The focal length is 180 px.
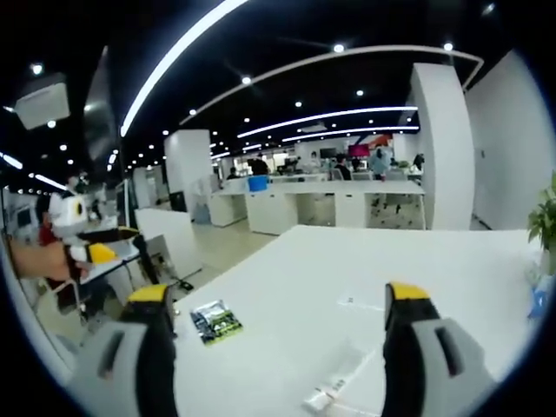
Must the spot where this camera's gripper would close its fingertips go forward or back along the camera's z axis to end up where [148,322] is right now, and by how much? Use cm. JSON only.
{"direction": "back", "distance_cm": 7.1}

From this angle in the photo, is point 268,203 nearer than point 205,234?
Yes

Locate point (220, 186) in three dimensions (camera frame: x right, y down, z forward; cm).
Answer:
(-138.4, -47.6, 408.0)

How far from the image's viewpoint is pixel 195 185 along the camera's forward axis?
408.7 centimetres

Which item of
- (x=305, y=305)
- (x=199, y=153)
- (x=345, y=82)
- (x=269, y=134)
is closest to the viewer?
(x=305, y=305)

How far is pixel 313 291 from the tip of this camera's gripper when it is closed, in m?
0.448

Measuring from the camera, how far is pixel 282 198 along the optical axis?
109.90 inches

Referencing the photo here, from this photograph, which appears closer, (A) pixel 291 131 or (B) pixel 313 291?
(B) pixel 313 291

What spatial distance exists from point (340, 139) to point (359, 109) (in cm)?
165.2

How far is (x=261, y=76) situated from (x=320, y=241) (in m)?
2.823

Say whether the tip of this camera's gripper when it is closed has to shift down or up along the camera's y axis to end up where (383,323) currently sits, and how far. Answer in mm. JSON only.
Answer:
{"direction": "down", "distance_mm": 230}

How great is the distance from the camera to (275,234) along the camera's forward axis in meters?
3.017

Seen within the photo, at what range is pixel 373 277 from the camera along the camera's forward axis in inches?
20.26

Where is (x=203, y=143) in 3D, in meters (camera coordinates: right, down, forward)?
(-2.112, -1.756, 4.551)

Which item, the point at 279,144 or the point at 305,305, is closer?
the point at 305,305

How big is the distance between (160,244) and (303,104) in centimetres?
438.1

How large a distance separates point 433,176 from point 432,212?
495mm

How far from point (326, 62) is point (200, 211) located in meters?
4.125

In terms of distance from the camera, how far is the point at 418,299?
0.229 feet

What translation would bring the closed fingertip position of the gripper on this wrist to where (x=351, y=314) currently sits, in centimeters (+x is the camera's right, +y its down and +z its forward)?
(17.6, 22.4, 26.0)

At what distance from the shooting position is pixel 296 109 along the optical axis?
4.449 meters

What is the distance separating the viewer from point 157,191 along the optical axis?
4.710 m

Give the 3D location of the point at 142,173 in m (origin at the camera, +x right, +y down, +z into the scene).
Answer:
(-4.184, -1.024, 4.358)

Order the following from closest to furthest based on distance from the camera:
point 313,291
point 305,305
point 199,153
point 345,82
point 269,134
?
point 305,305 → point 313,291 → point 345,82 → point 199,153 → point 269,134

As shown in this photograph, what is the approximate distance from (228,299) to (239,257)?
190.5 cm

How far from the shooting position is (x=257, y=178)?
10.432 feet

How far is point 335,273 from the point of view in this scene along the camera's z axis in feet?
1.935
